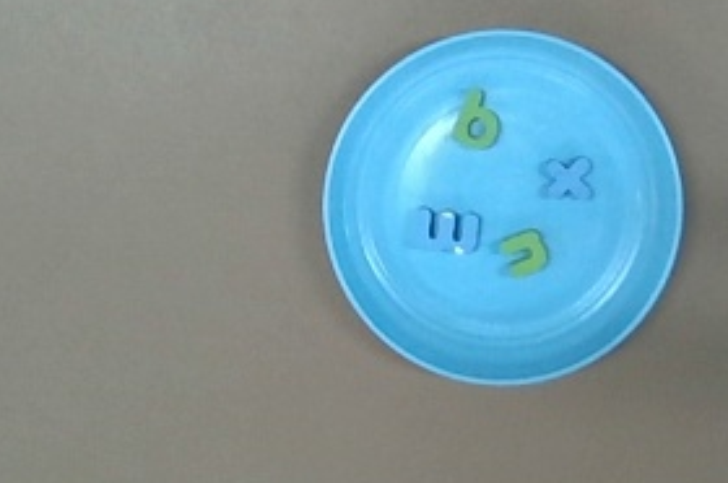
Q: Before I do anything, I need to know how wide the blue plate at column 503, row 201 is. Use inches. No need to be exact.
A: 8 inches
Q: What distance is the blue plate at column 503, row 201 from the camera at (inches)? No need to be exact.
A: 23 inches
